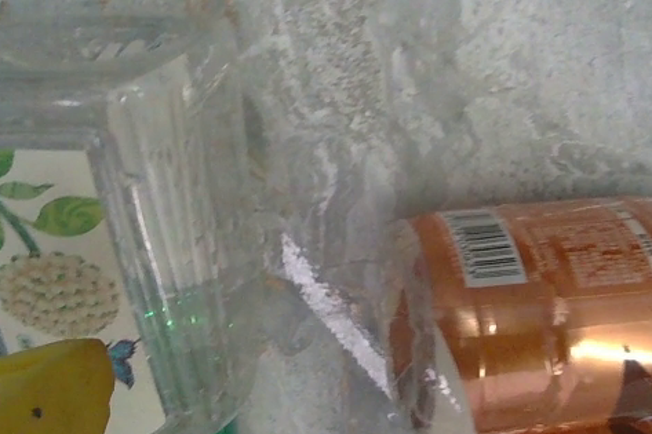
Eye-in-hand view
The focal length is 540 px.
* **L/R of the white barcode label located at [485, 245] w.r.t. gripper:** right
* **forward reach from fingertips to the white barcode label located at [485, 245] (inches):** 1.5
